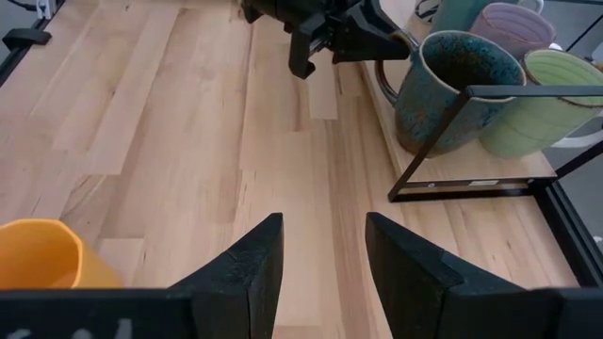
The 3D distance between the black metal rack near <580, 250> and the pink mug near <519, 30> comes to 264 mm.
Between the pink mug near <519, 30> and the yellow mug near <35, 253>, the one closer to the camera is the yellow mug.
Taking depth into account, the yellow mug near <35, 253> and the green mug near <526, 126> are 469 mm apart.
